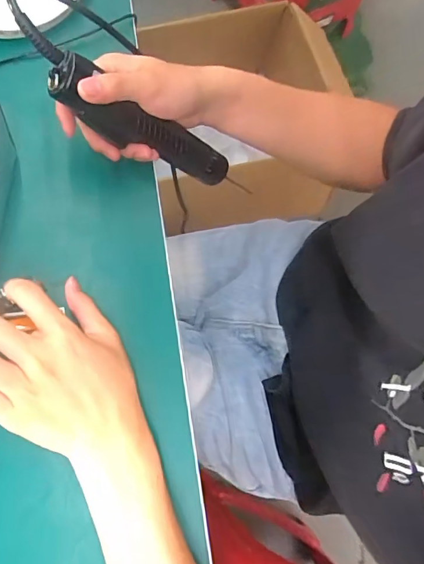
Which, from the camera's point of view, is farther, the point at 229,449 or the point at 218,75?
the point at 229,449

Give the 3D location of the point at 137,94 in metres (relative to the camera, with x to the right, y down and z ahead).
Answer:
(-0.061, -0.144, 0.316)

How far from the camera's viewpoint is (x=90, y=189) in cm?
38.9

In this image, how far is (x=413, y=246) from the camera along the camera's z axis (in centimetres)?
33.3

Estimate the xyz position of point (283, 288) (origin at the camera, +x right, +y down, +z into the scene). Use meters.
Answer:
(0.070, 0.003, 0.530)

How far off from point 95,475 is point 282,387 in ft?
0.760

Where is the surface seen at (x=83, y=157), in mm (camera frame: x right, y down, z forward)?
(-129, -122, 395)

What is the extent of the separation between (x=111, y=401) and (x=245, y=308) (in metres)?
0.278

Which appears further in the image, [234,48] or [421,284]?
[234,48]

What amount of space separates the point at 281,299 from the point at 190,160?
198 mm

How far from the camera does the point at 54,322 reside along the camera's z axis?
28.4 cm

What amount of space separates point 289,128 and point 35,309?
287 mm

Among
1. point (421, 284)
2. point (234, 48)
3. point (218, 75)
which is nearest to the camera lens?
point (421, 284)

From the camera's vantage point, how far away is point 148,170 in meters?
0.395

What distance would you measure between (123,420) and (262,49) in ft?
3.396

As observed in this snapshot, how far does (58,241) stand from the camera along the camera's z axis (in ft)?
1.186

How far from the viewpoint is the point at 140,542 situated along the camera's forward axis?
0.289 metres

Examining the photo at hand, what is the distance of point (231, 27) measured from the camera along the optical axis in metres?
0.971

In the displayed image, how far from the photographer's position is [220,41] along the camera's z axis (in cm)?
99.9

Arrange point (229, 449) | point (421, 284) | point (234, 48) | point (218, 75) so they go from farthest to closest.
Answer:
point (234, 48)
point (229, 449)
point (218, 75)
point (421, 284)

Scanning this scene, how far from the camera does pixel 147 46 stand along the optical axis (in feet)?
3.066

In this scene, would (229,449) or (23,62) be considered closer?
(23,62)

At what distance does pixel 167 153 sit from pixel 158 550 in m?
0.304
